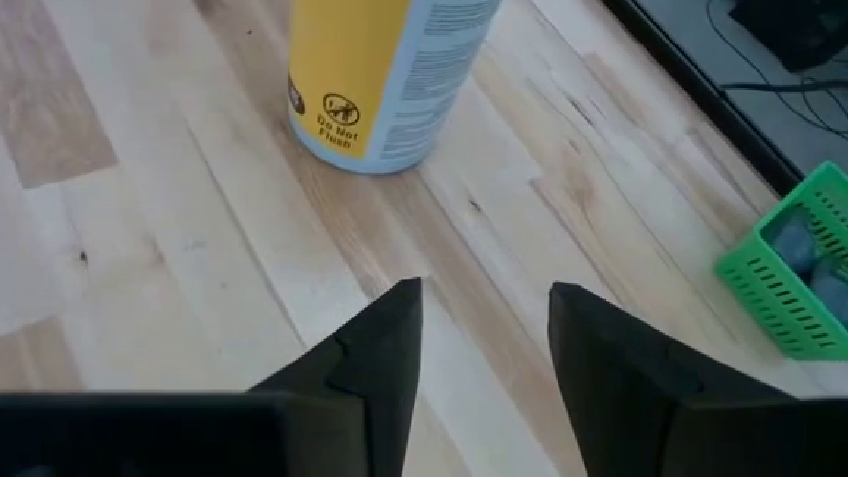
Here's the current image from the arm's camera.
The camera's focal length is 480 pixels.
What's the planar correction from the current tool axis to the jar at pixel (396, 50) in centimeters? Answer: Left: 3.3 cm, up: 4.9 cm.
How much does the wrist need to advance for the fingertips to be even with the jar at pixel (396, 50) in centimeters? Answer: 14.8 cm.
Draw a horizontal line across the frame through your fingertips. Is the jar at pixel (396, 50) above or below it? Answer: Above.
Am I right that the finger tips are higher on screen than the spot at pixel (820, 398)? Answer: Yes.
